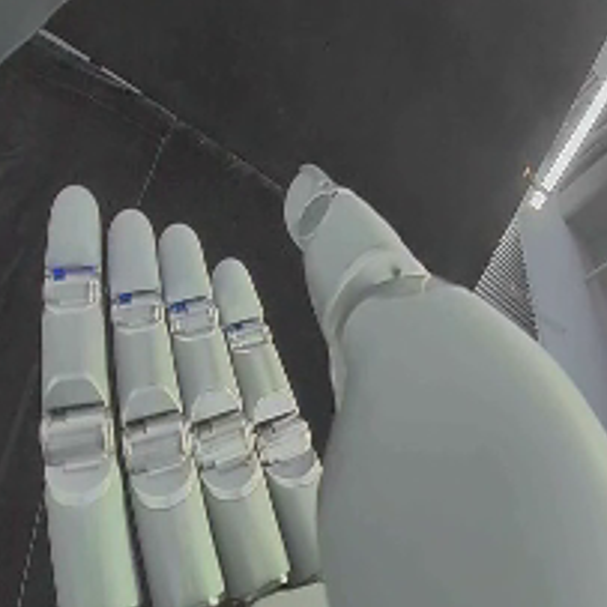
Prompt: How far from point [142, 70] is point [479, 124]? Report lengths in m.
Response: Roughly 0.881 m

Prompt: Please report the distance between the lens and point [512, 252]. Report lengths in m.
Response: Roughly 1.852 m

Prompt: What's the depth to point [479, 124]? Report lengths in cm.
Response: Roughly 101.3 cm

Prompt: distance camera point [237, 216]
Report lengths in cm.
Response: Roughly 95.8 cm

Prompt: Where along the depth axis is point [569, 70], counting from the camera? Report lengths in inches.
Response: Roughly 37.2 in

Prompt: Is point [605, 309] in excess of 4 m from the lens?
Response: Nope

